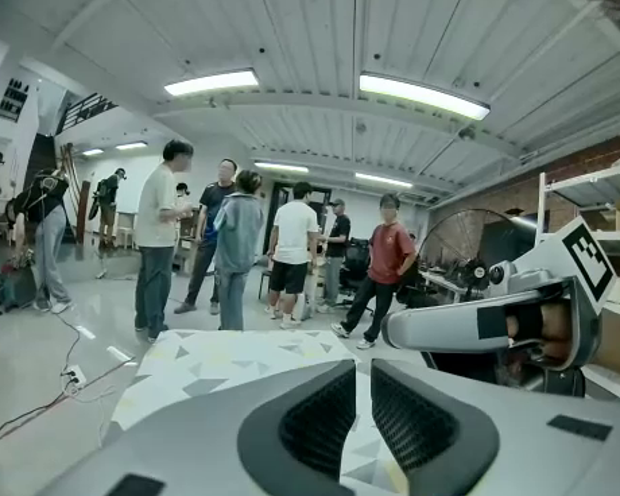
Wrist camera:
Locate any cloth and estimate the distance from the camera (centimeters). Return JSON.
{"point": [194, 364], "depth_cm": 53}

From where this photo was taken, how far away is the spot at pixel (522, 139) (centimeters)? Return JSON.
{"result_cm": 153}

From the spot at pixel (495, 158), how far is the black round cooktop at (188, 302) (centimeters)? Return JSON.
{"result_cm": null}

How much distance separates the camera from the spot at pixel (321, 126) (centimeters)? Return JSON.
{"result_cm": 306}

